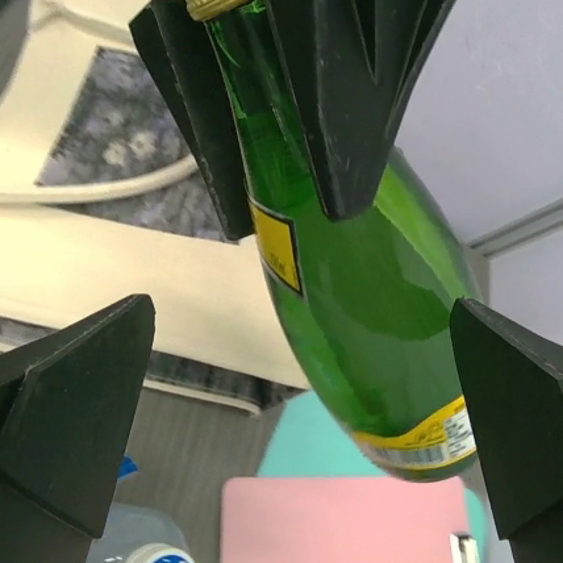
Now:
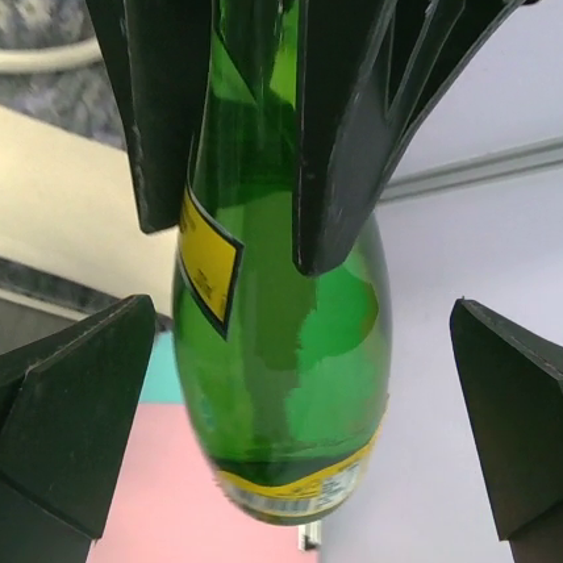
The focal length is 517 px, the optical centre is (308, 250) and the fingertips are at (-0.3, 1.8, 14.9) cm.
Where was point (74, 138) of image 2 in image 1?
[181, 239]
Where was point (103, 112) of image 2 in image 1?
[202, 212]
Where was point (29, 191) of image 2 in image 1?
[149, 287]
